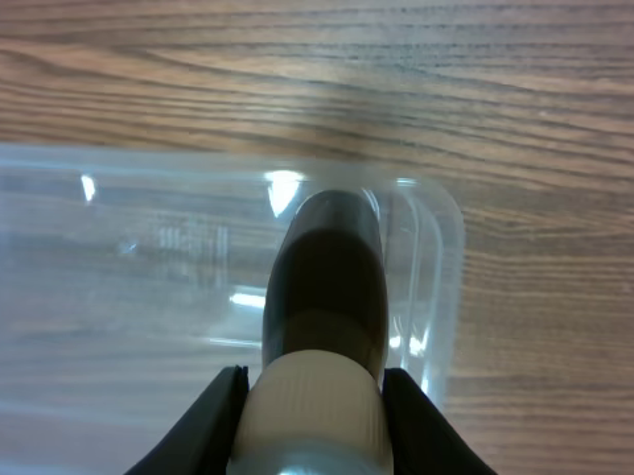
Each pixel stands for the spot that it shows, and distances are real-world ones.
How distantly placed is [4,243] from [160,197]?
10.7 cm

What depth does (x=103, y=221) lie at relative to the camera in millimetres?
247

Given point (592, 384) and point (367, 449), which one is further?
point (592, 384)

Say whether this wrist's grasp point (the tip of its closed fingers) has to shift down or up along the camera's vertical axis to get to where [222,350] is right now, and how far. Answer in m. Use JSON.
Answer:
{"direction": "down", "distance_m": 0.035}

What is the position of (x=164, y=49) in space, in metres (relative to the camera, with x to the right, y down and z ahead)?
(-0.079, -0.097, 0.218)

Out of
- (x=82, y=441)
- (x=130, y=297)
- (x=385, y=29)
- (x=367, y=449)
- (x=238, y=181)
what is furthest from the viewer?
(x=82, y=441)

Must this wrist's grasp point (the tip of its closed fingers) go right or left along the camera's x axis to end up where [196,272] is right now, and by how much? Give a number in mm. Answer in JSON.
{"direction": "left", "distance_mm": 70}

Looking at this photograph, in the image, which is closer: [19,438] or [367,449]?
[367,449]

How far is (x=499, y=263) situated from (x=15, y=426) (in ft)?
1.11

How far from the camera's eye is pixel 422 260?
238 mm

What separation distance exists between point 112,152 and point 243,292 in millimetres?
107

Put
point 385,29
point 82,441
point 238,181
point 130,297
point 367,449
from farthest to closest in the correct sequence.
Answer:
point 82,441 → point 130,297 → point 238,181 → point 385,29 → point 367,449

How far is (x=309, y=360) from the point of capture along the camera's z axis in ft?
0.27

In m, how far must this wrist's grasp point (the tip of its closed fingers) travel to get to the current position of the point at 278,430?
0.03

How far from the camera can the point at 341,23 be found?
208mm

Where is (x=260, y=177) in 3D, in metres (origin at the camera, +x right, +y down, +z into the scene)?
(-0.030, -0.033, 0.232)

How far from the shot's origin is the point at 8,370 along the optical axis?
28.2cm

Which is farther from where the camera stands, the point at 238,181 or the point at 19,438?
the point at 19,438

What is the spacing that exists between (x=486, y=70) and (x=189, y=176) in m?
0.16

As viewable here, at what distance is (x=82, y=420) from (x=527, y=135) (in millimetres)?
327

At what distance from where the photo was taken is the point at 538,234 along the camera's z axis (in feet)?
0.75

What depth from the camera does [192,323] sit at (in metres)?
0.26

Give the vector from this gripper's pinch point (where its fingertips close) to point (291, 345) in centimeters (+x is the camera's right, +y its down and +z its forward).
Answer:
(-0.4, -1.1, -0.3)

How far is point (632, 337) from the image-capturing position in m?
0.24

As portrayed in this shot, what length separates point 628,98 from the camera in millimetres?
207

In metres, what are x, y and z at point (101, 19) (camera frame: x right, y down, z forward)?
(-0.111, -0.113, 0.217)

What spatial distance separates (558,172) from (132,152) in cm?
22.6
